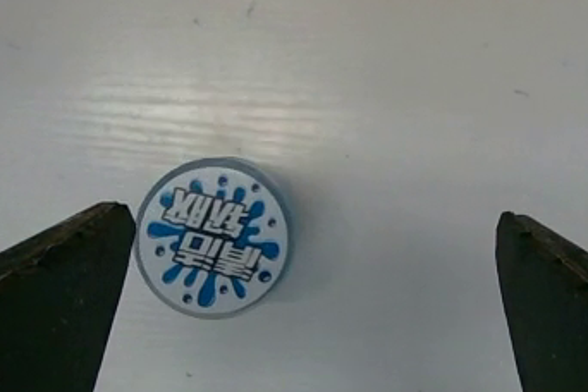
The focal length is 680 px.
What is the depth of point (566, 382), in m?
0.104
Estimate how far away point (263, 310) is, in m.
0.334
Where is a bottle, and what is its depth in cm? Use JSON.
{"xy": [212, 238], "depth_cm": 26.5}
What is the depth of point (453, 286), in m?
0.340
